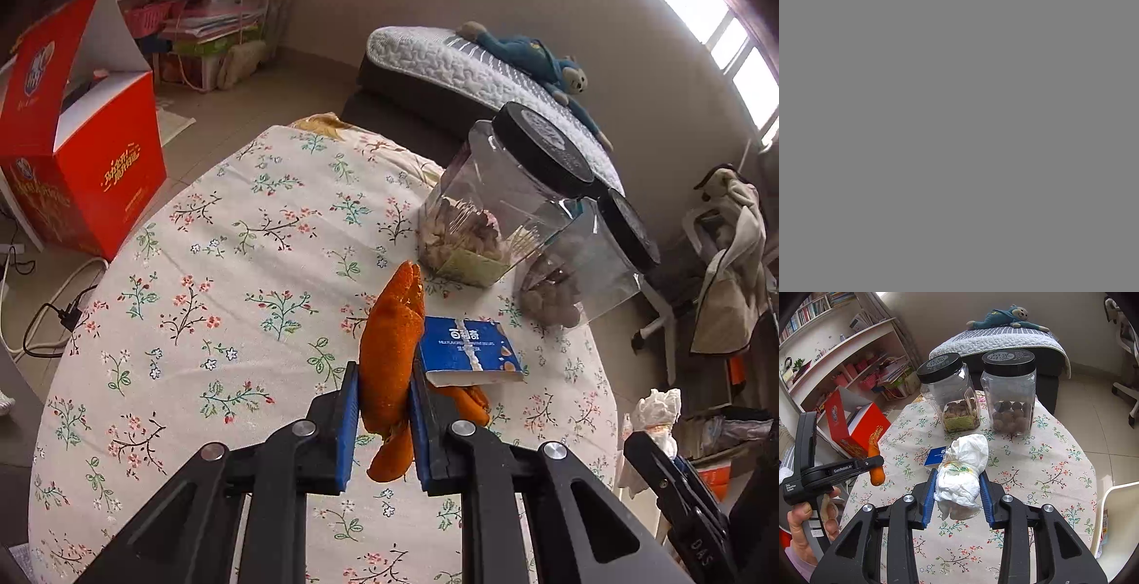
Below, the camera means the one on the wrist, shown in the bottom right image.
For a two-finger grasp, how wide is the crumpled white tissue wad at pixel <963, 469>? No need to be exact.
Answer: The crumpled white tissue wad at pixel <963, 469>: about 0.03 meters.
The crumpled white tissue wad at pixel <963, 469> is how far from the camera? No need to be exact.
Answer: Somewhere near 0.10 meters.
